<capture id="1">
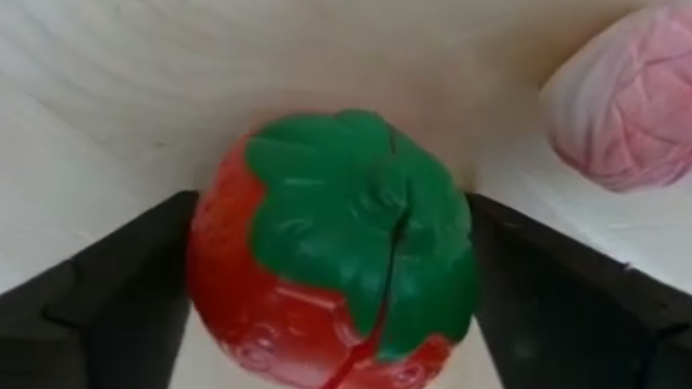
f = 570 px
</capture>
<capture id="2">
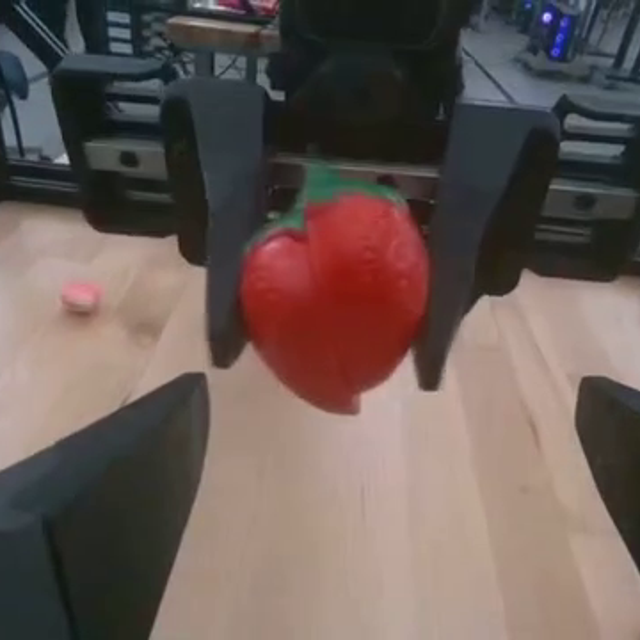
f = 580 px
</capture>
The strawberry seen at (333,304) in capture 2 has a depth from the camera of 12 centimeters.
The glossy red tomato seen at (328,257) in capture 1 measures 4 centimeters across.
